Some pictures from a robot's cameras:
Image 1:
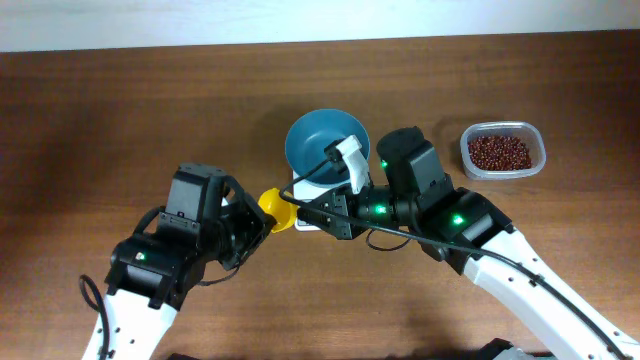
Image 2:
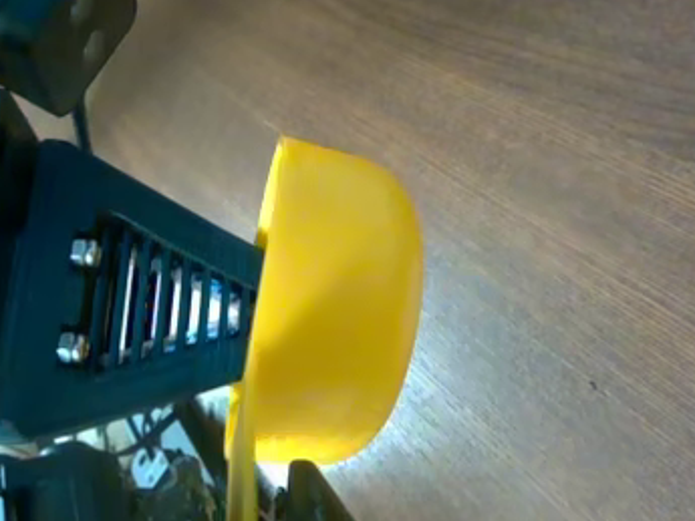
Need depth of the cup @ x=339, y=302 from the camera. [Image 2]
11.8 cm
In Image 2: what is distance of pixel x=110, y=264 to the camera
14.1 cm
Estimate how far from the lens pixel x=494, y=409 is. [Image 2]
35.8 cm
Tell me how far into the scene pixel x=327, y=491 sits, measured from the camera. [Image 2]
8.1 cm
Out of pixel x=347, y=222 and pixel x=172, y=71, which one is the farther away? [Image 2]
pixel x=172, y=71
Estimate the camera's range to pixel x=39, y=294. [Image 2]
12.8 cm
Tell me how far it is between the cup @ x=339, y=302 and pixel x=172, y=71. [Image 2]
62.1 cm
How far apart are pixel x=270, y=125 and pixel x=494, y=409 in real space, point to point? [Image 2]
29.7 cm
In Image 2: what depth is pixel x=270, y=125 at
53.9 cm
